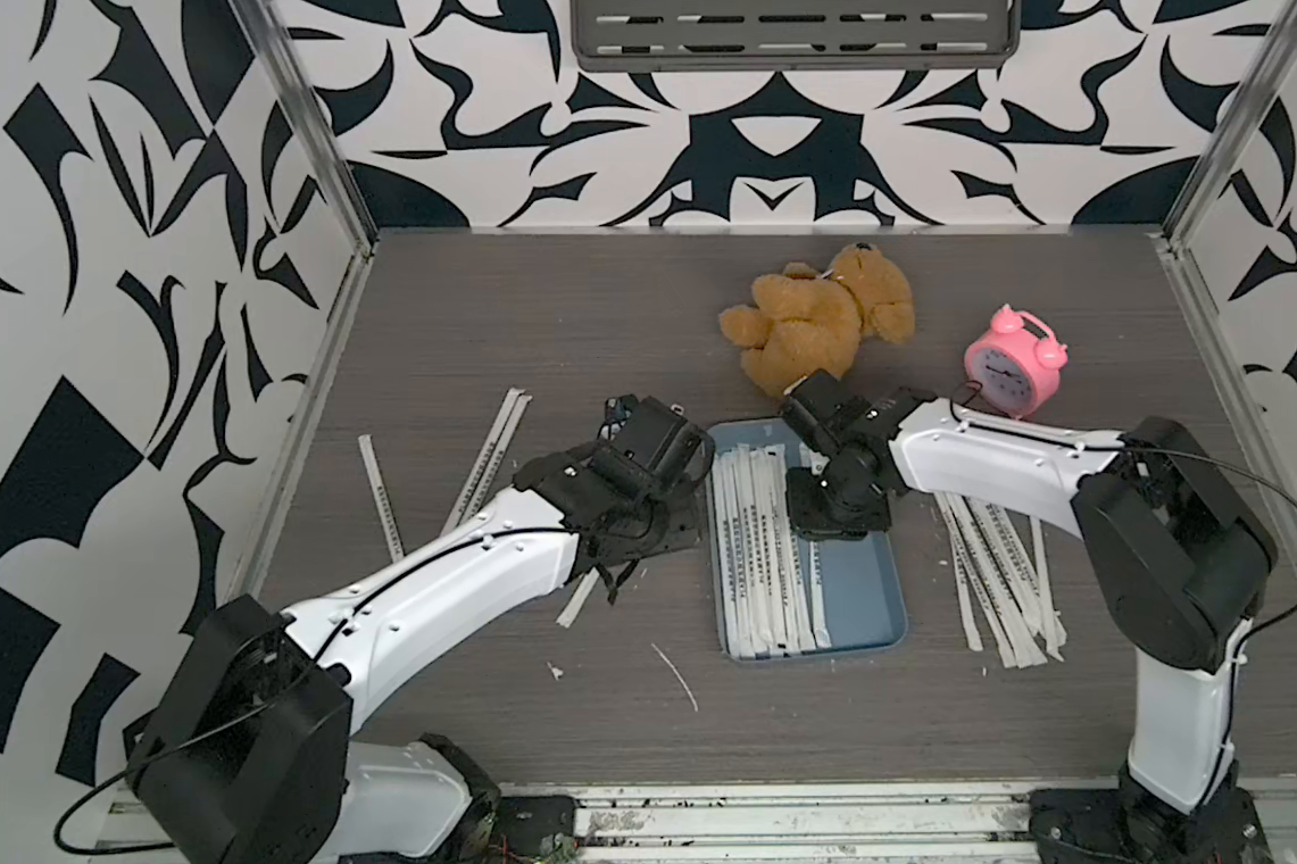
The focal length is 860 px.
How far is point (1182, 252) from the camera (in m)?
1.272
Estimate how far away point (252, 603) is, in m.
0.453
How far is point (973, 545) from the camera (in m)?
0.926
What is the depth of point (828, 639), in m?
0.859
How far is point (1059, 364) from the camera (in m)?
0.965
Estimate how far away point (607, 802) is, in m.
0.783
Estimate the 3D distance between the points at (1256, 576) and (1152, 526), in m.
0.083
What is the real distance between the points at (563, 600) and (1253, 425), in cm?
93.2
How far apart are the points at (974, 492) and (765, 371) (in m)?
0.436
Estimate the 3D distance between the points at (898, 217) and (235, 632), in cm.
100.8
